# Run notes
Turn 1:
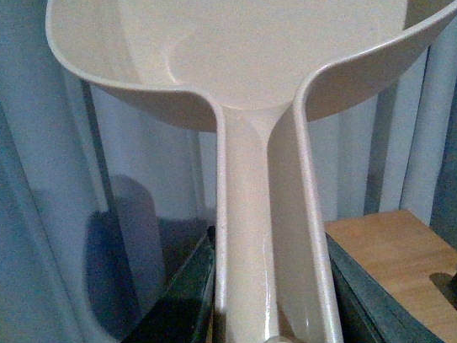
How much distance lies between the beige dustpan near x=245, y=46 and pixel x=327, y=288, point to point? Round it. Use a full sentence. The segment joining the beige dustpan near x=245, y=46 and pixel x=327, y=288 has a length of 15 centimeters.
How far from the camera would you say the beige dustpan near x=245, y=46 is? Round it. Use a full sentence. The distance from the camera to the beige dustpan near x=245, y=46 comes out to 19 centimeters.
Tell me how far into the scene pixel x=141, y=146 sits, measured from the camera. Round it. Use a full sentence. The distance from the camera to pixel x=141, y=146 comes out to 58 centimeters.
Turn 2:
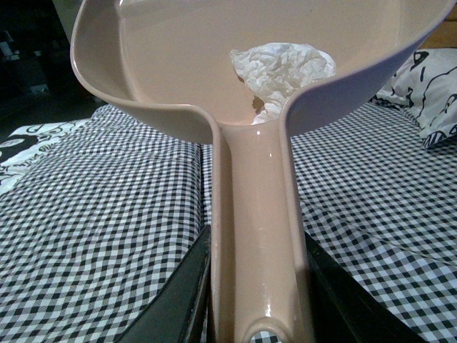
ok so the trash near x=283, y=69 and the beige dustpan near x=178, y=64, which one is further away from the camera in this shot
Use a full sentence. Comparing the trash near x=283, y=69 with the beige dustpan near x=178, y=64, the object at greater depth is the beige dustpan.
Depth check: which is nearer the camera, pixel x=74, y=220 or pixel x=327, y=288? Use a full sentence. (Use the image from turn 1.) Of pixel x=327, y=288 and pixel x=74, y=220, the one nearer the lens is pixel x=327, y=288.
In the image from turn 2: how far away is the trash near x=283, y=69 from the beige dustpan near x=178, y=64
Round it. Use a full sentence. A straight line from the beige dustpan near x=178, y=64 to the trash near x=283, y=69 would be 8 centimeters long.
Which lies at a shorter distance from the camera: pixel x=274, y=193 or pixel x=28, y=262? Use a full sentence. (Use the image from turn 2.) Of pixel x=28, y=262 and pixel x=274, y=193, the one nearer the lens is pixel x=274, y=193.
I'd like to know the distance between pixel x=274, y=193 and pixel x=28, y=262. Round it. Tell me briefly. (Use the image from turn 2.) The estimated distance from pixel x=28, y=262 to pixel x=274, y=193 is 54 centimeters.
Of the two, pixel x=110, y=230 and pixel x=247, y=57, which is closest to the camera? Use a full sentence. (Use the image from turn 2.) Of pixel x=110, y=230 and pixel x=247, y=57, the lower depth value goes to pixel x=247, y=57.
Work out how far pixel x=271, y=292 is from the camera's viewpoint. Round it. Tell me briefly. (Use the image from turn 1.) Along the camera's viewing axis, pixel x=271, y=292 is 9 centimeters out.
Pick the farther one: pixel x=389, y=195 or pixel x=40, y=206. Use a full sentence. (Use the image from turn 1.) Of pixel x=389, y=195 and pixel x=40, y=206, the more remote from the camera is pixel x=389, y=195.
